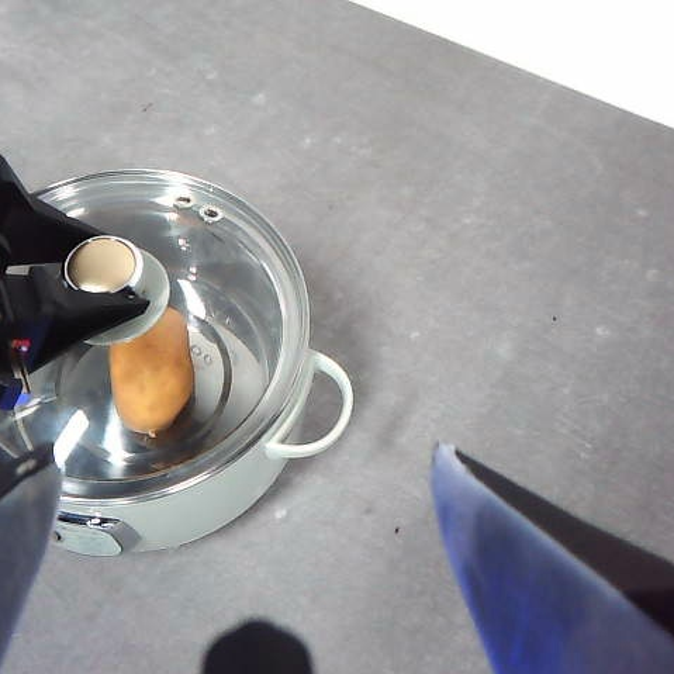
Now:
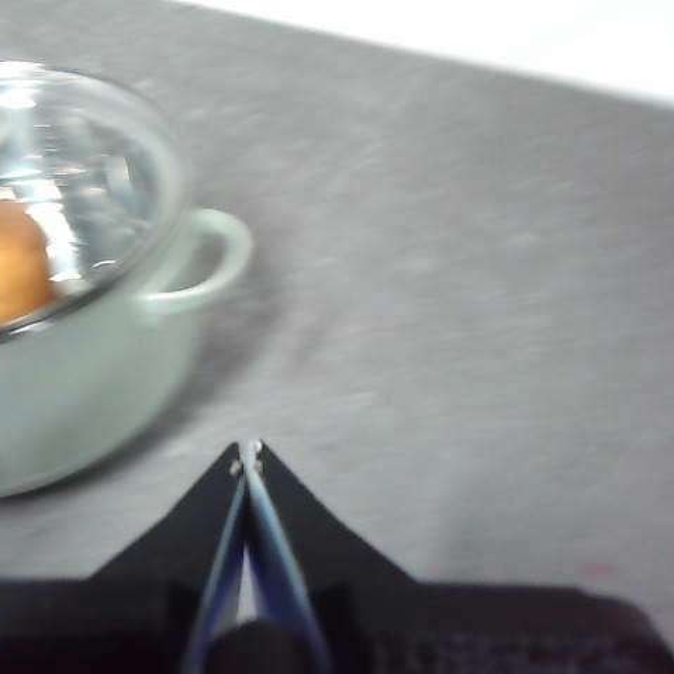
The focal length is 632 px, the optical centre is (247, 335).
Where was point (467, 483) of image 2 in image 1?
hidden
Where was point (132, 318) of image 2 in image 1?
[259, 454]
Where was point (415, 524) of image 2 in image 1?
[457, 606]
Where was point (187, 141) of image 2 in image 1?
[297, 177]
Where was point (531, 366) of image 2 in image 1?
[578, 472]
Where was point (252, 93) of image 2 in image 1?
[362, 120]
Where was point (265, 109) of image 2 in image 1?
[373, 142]
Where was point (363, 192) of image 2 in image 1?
[457, 258]
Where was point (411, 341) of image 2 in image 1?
[478, 432]
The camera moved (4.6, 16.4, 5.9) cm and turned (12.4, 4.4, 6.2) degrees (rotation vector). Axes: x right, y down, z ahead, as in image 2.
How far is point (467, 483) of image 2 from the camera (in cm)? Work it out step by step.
In image 1: hidden, so can't triangulate
Estimated depth ~ 36.3 cm
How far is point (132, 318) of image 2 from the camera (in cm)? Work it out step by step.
In image 1: (259, 454)
Lens distortion: small
Corrected for the turn = (259, 454) rotated by (-12.4, -4.4, -6.2) degrees = (231, 605)
Shift in y = 605 - 318 = 287 px
Pixels from centre = 605 - 335 = 270 px
Depth = (focal length * move down - pixels from centre * move ahead) / shift = (632 * 16.4 - 270 * 5.9) / 287 = (10364.8 - 1593) / 287 = 8771.8 / 287 = 30.6 cm
